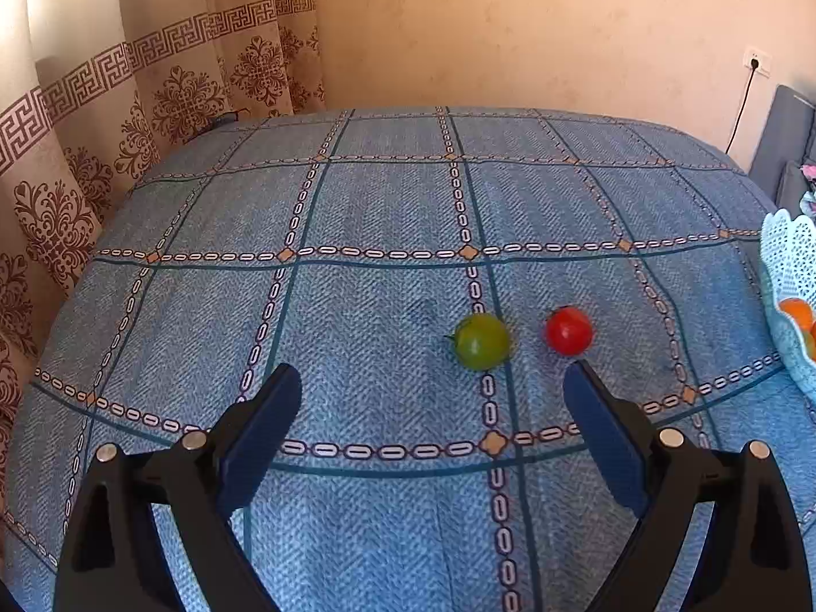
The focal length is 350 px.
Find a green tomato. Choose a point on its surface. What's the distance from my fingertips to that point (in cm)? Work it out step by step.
Where the fingertips would meet: at (431, 359), depth ≈ 13.1 cm
Green tomato: at (482, 337), depth ≈ 16.7 cm
Forward = object depth - fingertip depth = 16.7 - 13.1 = 3.6 cm
Right of the fingertips ≈ 2.4 cm
Down from the fingertips ≈ -0.1 cm
Total distance = sqrt(forward^2 + right^2 + down^2) = sqrt(3.6^2 + 2.4^2 + (-0.1)^2) = 4.3 cm
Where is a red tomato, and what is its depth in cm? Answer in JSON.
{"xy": [568, 329], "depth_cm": 17.4}
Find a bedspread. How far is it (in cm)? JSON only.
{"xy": [428, 495], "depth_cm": 13.3}
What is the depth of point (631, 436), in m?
0.068
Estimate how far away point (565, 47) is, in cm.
83.2
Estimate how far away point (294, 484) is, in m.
0.130
